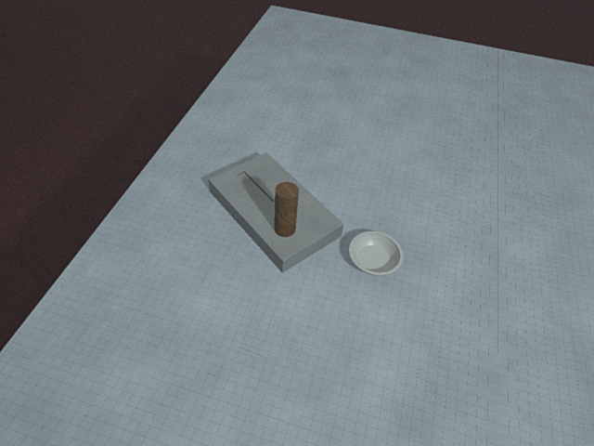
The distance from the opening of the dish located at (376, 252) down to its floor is 13 mm.
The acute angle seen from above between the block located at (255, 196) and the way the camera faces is 42°.
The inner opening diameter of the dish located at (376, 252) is 57 mm.
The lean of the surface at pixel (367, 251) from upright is 88°.
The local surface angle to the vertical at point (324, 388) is 90°.
